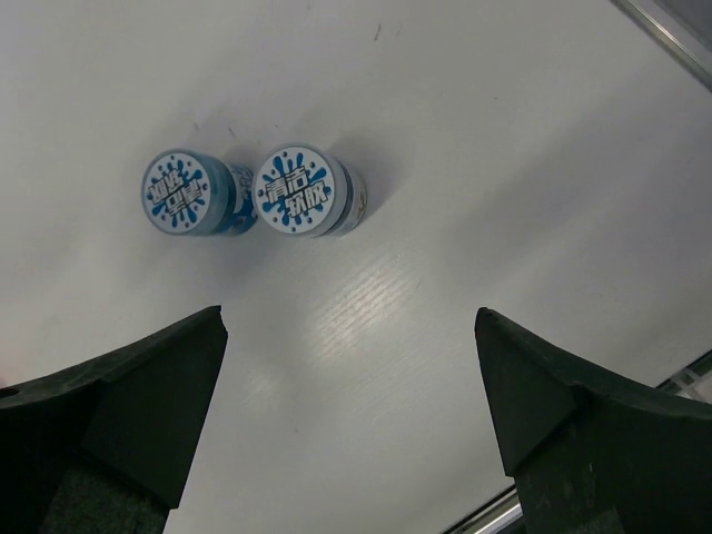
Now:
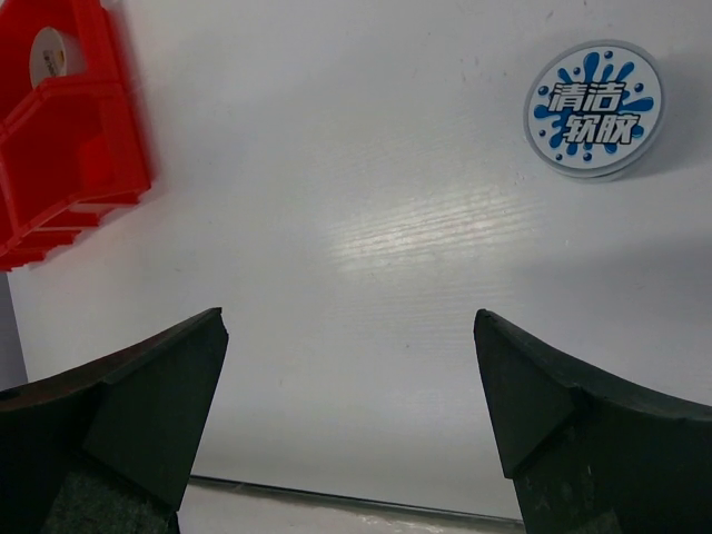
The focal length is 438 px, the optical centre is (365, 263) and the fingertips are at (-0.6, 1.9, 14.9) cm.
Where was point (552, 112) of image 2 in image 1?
[273, 203]
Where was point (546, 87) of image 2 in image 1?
[261, 190]
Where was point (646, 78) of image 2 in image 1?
[313, 157]
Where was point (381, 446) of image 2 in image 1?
out of view
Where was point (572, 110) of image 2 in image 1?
[284, 196]
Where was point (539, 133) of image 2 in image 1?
[273, 220]
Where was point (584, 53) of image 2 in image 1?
[271, 159]
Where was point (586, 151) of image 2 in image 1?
[307, 217]
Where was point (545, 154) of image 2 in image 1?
[285, 231]
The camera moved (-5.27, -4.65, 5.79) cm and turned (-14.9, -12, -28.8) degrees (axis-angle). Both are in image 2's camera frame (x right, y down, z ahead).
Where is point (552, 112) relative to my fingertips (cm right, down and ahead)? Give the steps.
Match in image 1: (273, 203)
Lens distortion: small
Without the rotation = (273, 203) rotated by (14.9, 12, 28.8) degrees = (431, 69)
Parallax in x = 431 - 552 = -121 px
Pixels from centre = 431 - 365 = 66 px
Depth = (focal length * move right - pixels from centre * move ahead) / parallax = (438 * (-5.27) - 66 * 5.79) / (-121) = (-2308.26 - 382.14) / (-121) = -2690.4 / (-121) = 22.2 cm
Right of the camera = (x - centre x) * depth / focal length = (552 - 365) * 22.2 / 438 = 9.5 cm
Down from the camera = (y - centre y) * depth / focal length = (112 - 263) * 22.2 / 438 = -7.7 cm
Offset = (right, down, depth) - fingertips = (9.5, -7.7, 22.2) - (-0.6, 1.9, 14.9) = (10.1, -9.6, 7.3) cm
If I closed now, would that point be between the fingertips? no
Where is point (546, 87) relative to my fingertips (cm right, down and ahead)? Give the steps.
Match in image 1: (261, 190)
Lens distortion: small
Without the rotation = (261, 190) rotated by (14.9, 12, 28.8) degrees = (427, 49)
Parallax in x = 427 - 546 = -119 px
Pixels from centre = 427 - 365 = 62 px
Depth = (focal length * move right - pixels from centre * move ahead) / parallax = (438 * (-5.27) - 62 * 5.79) / (-119) = (-2308.26 - 358.98) / (-119) = -2667.24 / (-119) = 22.4 cm
Right of the camera: about 9.4 cm
Down from the camera: about -9.1 cm
Offset = (right, down, depth) - fingertips = (9.4, -9.1, 22.4) - (-0.6, 1.9, 14.9) = (10.0, -11.0, 7.5) cm
If I closed now, would that point be between the fingertips? no
